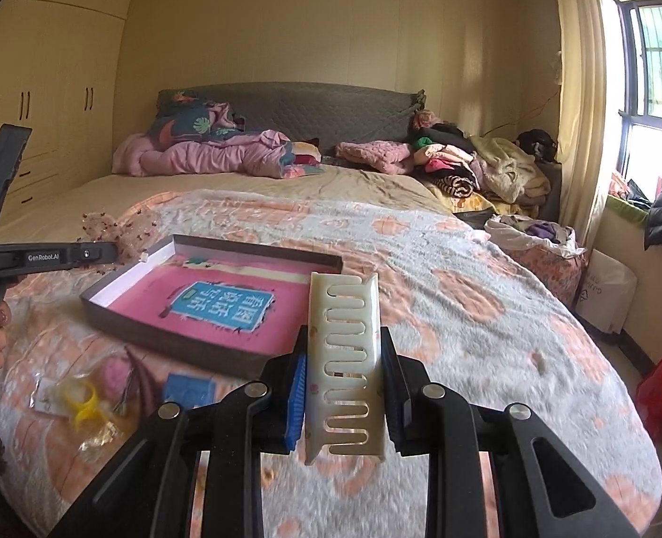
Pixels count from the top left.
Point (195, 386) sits 20.8 cm from the camera.
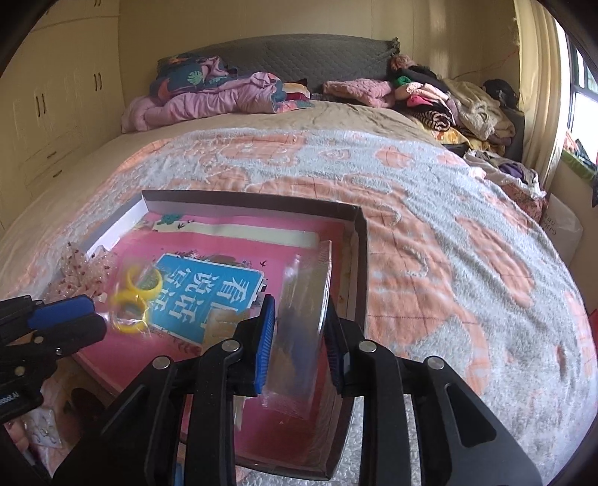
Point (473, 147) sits 102.2 cm from the camera.
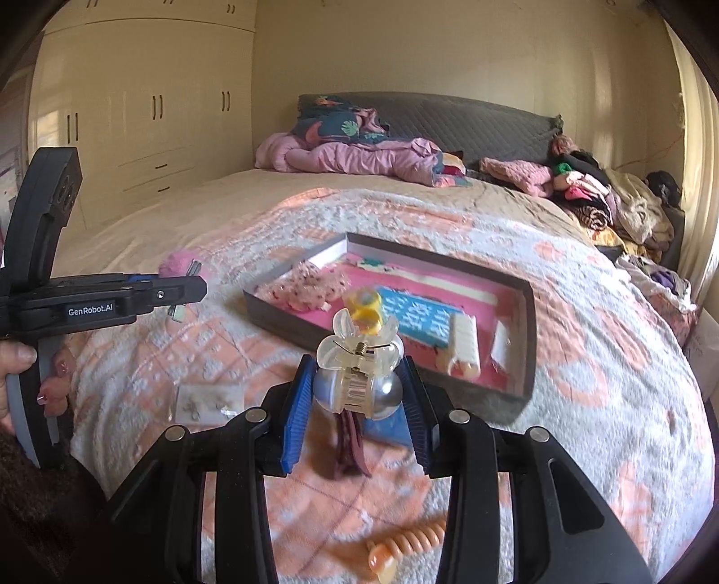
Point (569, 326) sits 30.1 cm from the camera.
